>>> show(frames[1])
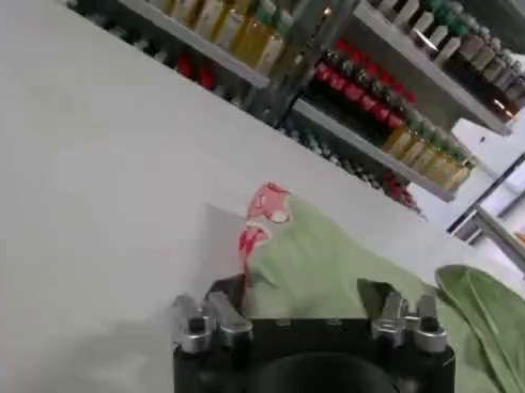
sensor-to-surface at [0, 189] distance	18 cm
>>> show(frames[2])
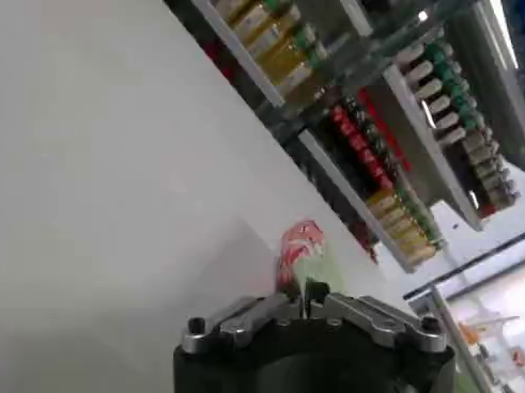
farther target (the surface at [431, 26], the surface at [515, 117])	The surface at [515, 117]
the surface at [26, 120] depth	16 cm
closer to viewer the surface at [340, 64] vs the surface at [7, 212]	The surface at [7, 212]
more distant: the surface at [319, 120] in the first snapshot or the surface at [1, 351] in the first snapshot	The surface at [319, 120] in the first snapshot
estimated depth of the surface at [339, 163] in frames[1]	141 cm
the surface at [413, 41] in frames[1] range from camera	123 cm
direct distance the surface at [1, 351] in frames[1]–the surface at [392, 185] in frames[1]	163 cm
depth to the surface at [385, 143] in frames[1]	141 cm
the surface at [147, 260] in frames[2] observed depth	17 cm
